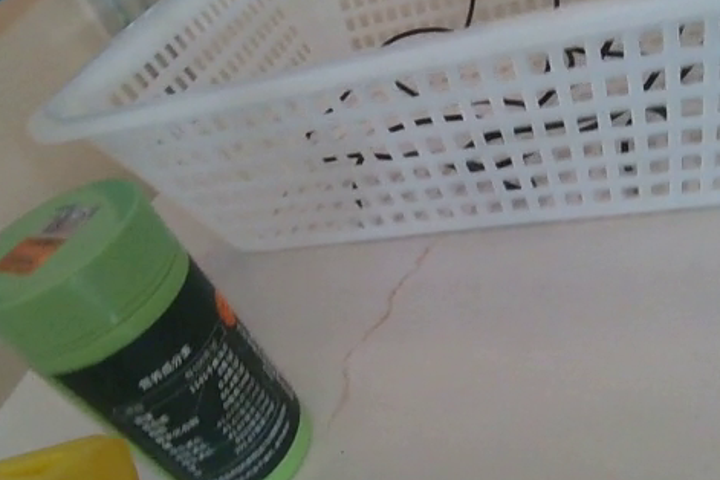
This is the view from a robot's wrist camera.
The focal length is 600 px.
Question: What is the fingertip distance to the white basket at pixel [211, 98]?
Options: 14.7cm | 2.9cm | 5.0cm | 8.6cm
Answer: 14.7cm

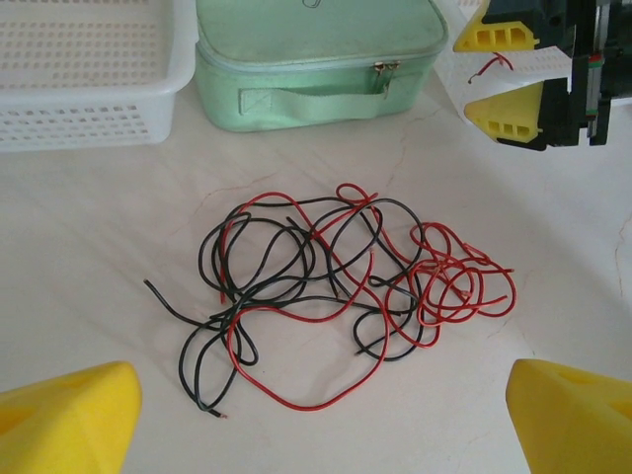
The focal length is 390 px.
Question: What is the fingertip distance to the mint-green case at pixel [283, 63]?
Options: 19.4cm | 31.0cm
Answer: 31.0cm

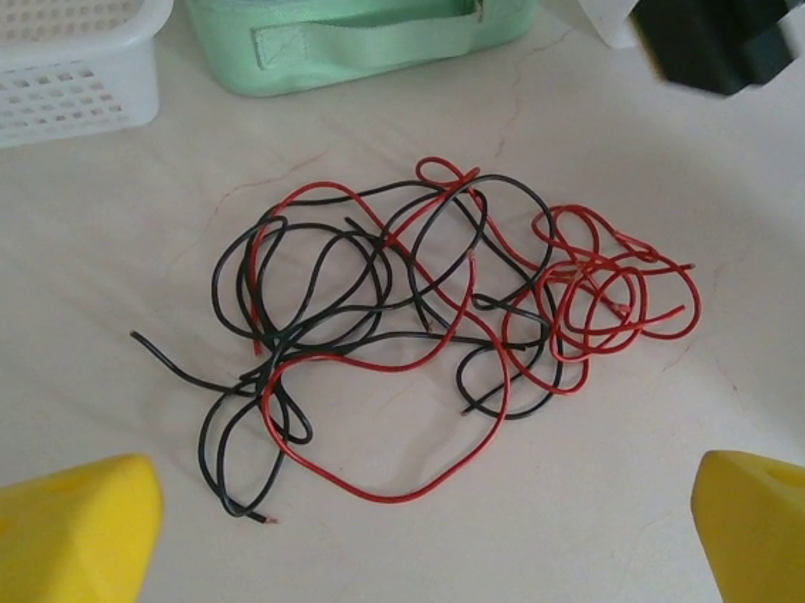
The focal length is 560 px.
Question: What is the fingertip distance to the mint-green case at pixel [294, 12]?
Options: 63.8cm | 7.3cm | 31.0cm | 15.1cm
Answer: 31.0cm

